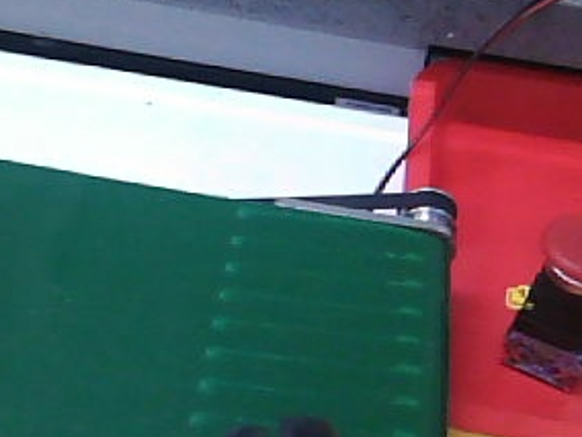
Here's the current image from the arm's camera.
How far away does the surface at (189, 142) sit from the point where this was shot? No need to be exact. Approx. 56 centimetres
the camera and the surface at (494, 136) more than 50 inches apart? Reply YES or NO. NO
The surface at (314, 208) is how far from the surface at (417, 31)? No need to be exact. Approx. 16 centimetres
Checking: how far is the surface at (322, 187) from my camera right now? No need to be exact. Approx. 55 centimetres
